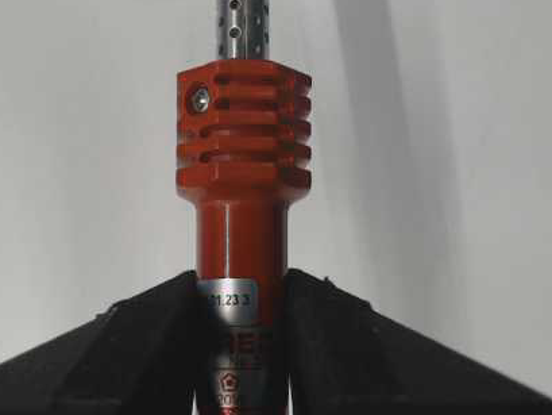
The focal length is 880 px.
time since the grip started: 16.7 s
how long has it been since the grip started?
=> it's been 16.7 s since the grip started.
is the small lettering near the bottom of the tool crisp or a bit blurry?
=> a bit blurry
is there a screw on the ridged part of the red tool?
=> yes, there is
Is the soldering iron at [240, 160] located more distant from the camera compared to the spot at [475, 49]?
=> No.
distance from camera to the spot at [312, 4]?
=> 21 cm.
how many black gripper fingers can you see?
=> two
